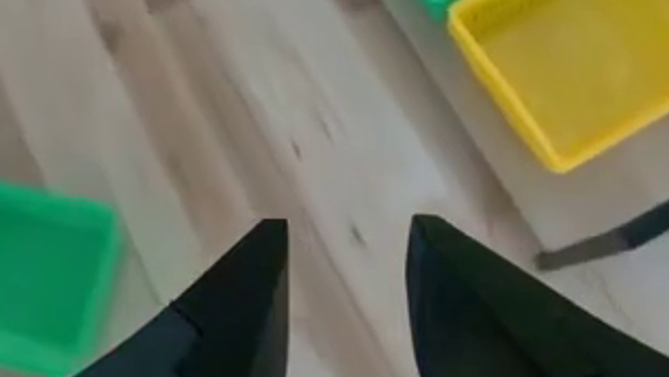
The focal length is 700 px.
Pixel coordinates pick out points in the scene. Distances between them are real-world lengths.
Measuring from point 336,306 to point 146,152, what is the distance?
7.18 inches

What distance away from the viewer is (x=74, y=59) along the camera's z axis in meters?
0.546

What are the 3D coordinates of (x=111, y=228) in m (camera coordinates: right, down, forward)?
(-0.149, 0.026, 0.461)

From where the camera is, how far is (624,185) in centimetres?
45.9

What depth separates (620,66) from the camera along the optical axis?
1.480ft

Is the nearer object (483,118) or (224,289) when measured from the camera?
(224,289)

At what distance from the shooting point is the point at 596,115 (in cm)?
44.9

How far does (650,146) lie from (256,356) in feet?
1.480

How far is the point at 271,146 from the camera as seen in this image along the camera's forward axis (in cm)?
52.0

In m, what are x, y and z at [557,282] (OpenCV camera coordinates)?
(0.147, 0.062, 0.488)

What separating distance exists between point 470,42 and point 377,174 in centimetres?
13.7

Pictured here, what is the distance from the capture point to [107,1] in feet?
1.821

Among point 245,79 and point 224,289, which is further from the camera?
point 245,79

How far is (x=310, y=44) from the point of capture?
1.756ft

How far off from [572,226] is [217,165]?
0.811 feet

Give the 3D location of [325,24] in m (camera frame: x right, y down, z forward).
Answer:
(-0.007, -0.127, 0.538)

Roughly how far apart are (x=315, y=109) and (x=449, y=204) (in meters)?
0.119

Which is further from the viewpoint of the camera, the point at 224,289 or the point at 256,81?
the point at 256,81

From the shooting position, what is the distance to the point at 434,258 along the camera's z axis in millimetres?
90

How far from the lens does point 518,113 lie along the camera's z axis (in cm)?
39.8

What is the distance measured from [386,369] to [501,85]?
0.205m
